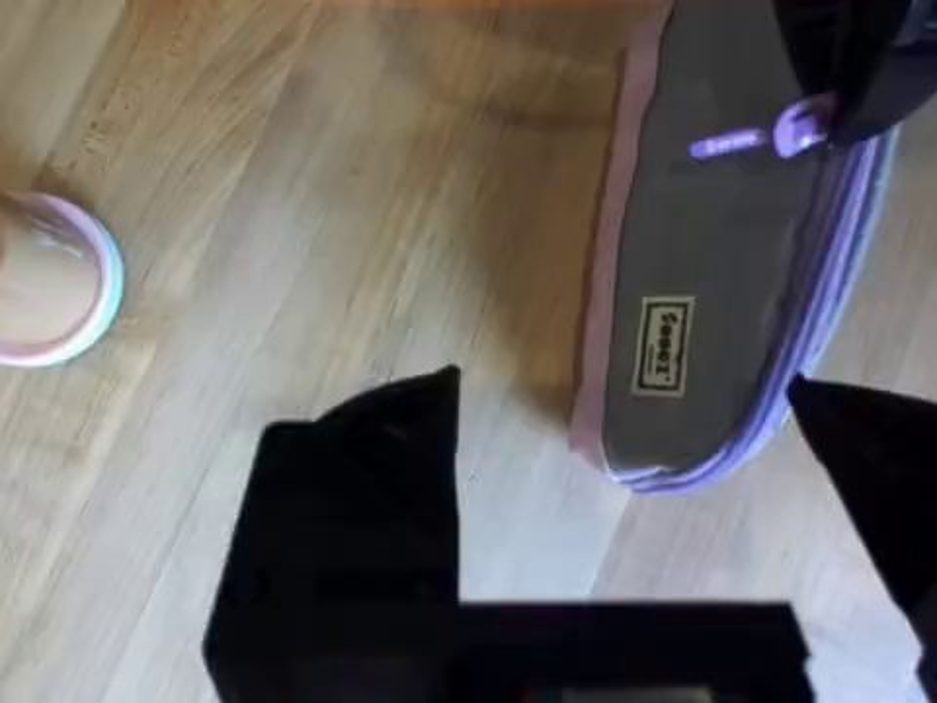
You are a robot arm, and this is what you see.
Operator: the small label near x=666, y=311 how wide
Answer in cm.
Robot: 1.9 centimetres
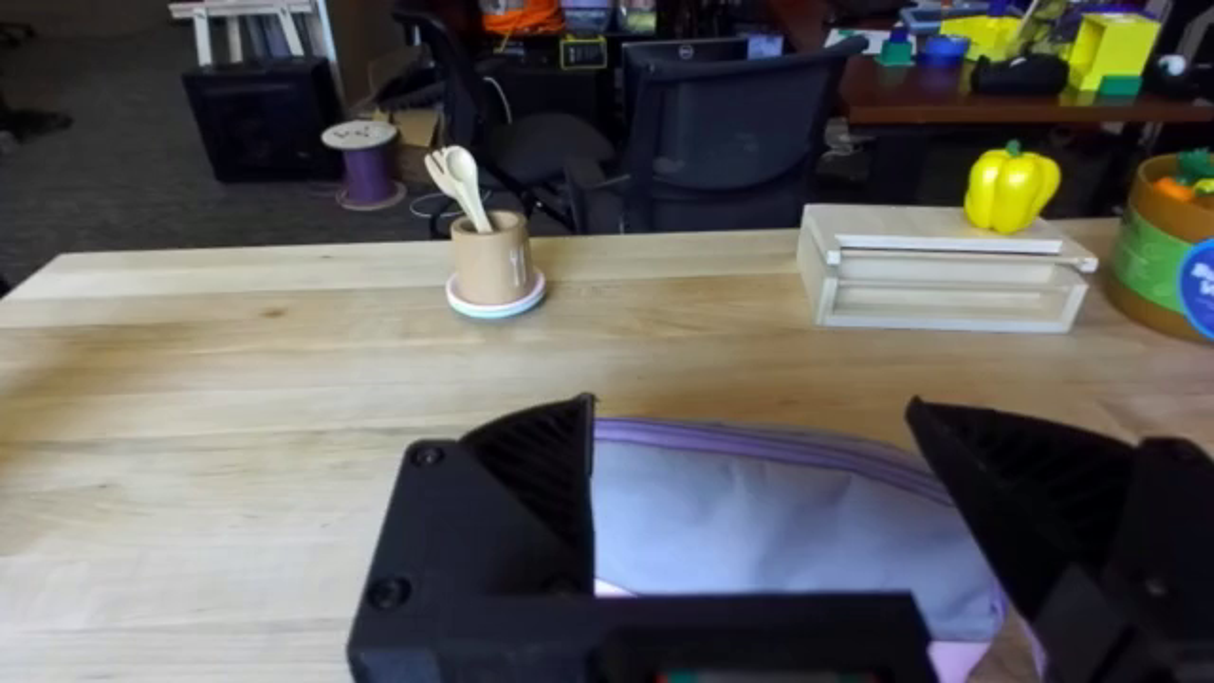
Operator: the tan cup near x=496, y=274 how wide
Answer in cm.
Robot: 5.7 centimetres
